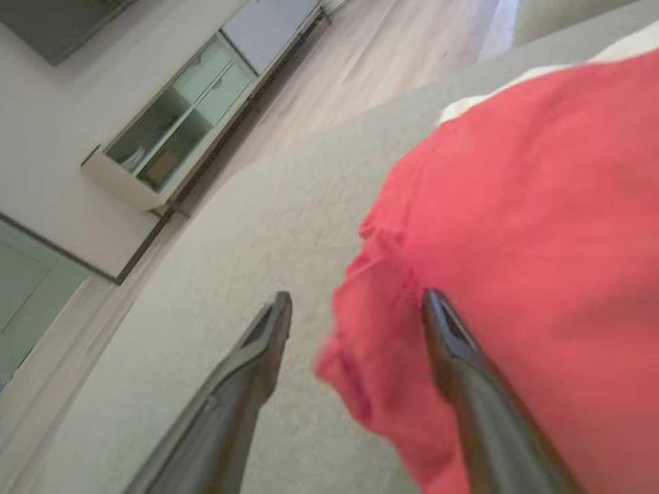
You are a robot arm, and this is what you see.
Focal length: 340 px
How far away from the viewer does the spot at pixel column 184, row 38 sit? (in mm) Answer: 2274
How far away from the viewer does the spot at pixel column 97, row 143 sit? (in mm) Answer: 1926
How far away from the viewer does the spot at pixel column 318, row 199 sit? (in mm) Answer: 267
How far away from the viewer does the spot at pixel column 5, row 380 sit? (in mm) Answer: 2114
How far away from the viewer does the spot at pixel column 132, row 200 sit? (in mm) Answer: 1952
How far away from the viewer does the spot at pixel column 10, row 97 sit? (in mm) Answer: 1679
